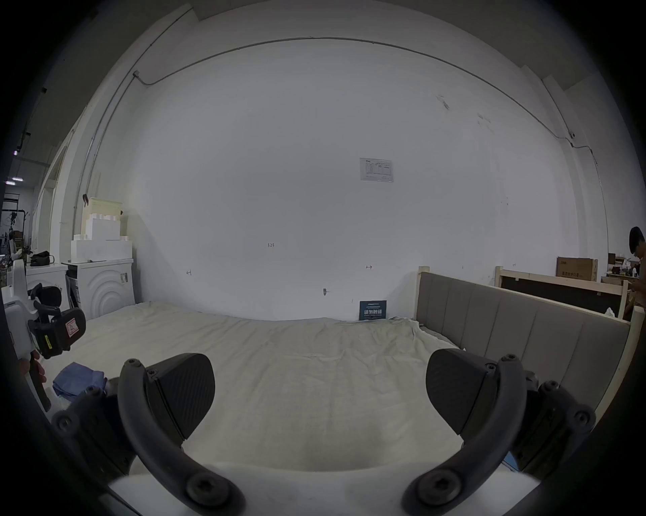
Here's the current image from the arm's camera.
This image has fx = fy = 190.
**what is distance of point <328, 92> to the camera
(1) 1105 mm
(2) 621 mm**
(1)

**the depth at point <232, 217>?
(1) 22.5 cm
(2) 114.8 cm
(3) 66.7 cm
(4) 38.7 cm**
(2)

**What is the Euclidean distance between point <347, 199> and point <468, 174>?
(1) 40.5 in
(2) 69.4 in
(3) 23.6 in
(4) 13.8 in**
(1)

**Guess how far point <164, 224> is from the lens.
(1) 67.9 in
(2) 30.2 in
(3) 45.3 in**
(3)

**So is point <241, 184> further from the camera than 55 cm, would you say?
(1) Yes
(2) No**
(1)

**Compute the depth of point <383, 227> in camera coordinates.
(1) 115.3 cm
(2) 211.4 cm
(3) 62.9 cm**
(1)

